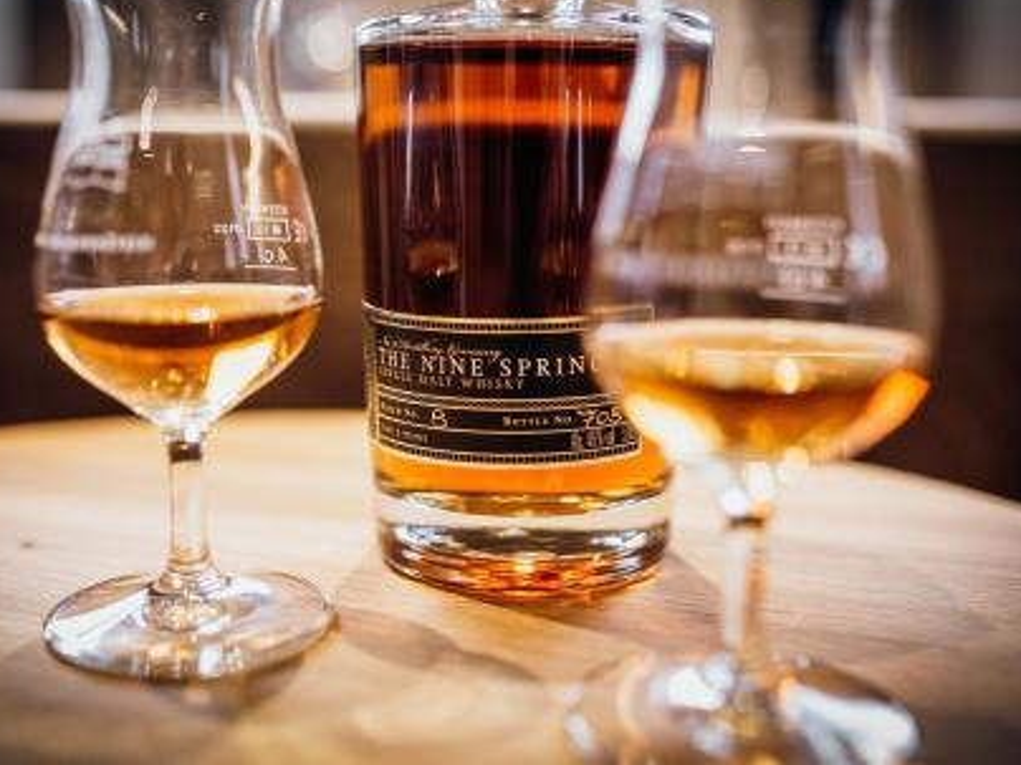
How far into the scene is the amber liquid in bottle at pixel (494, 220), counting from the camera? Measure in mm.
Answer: 435 millimeters
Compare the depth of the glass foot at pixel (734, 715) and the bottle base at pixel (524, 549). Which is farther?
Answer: the bottle base
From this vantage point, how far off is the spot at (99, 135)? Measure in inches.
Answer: 16.0 inches
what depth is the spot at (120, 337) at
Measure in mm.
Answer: 398 millimeters
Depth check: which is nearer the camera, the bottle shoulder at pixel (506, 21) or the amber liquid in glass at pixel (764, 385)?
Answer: the amber liquid in glass
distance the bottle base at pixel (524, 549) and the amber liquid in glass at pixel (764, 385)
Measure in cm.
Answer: 9.9 centimeters
